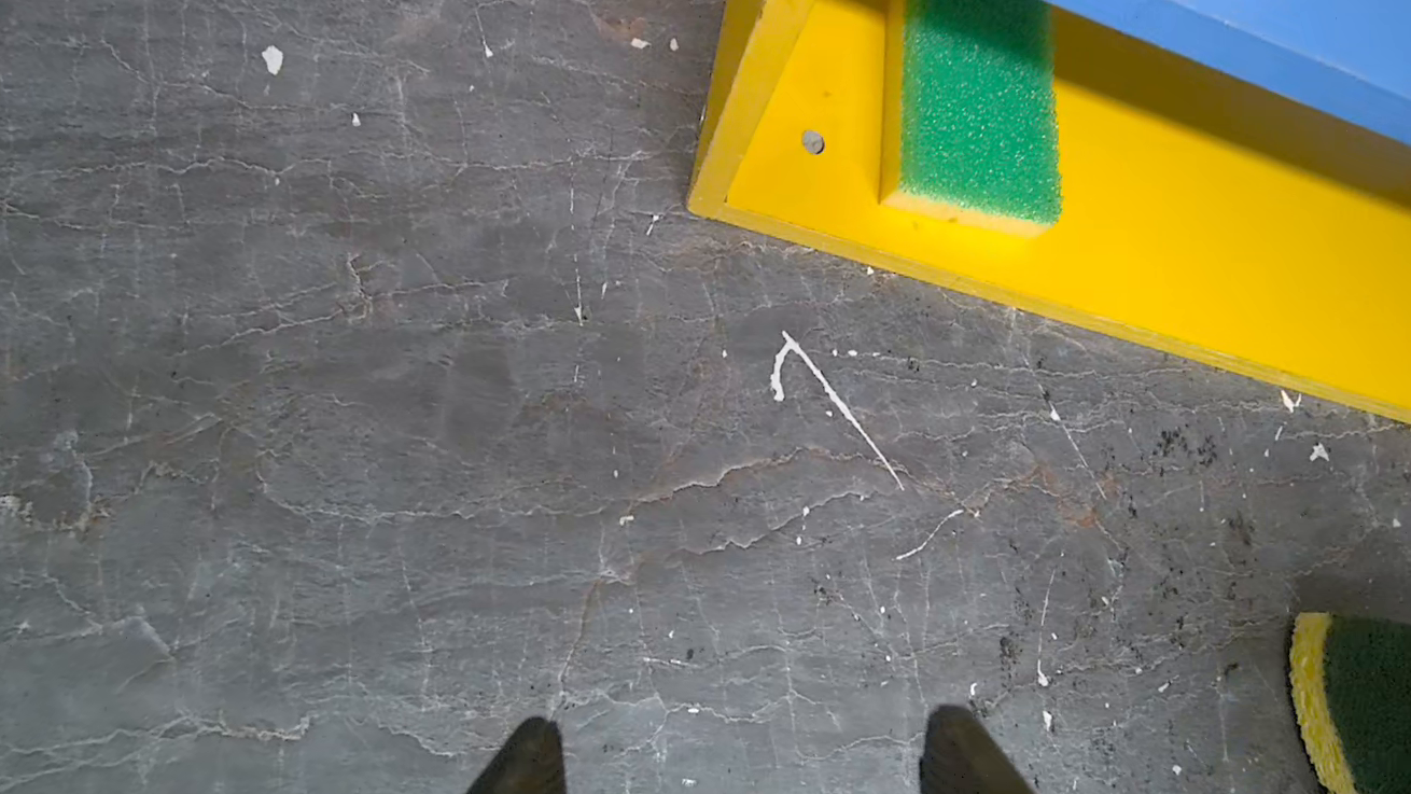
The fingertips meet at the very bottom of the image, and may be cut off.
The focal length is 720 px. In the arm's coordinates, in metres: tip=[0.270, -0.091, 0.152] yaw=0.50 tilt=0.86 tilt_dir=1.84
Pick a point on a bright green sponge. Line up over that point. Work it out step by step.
Bright green sponge: pixel (967, 30)
Spot straight below the gripper: (620, 701)
Offset right in the picture ≈ 0.124 m
Offset up in the picture ≈ 0.234 m
Picture right, in the arm's axes = (cos(yaw), sin(yaw)) = (cos(0.50), sin(0.50)) = (0.878, 0.479)
Picture up, in the arm's axes = (-sin(yaw), cos(yaw)) = (-0.479, 0.878)
Move = offset right × picture right + offset up × picture up = 0.124 × (0.878, 0.479) + 0.234 × (-0.479, 0.878) = (-0.003, 0.265) m
Goal = tip + move = (0.270, -0.091) + (-0.003, 0.265) = (0.267, 0.174) m
Distance to move = √((-0.003)² + 0.265²) = 0.265 m
Lined up before the move (within 0.02 m)? 0.265 ≥ 0.02, so no
